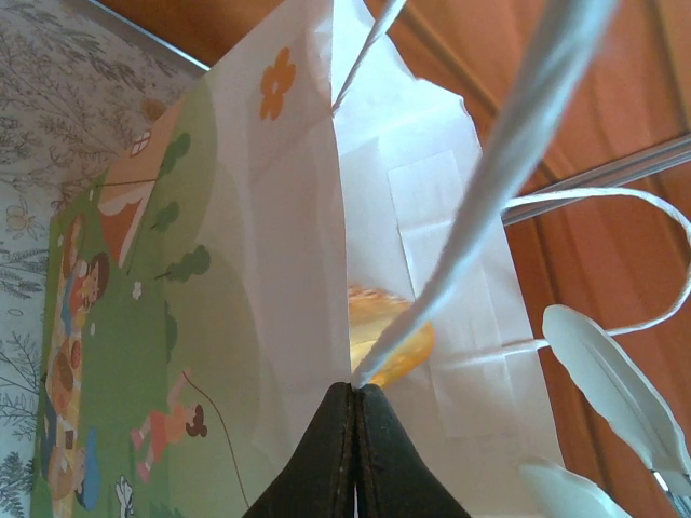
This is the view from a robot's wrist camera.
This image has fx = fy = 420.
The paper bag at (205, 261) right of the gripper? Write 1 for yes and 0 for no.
0
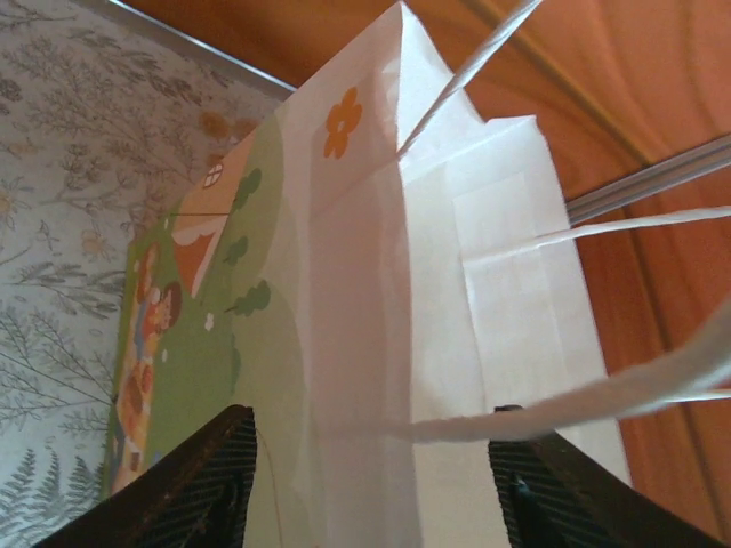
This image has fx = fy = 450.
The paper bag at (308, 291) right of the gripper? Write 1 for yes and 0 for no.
0
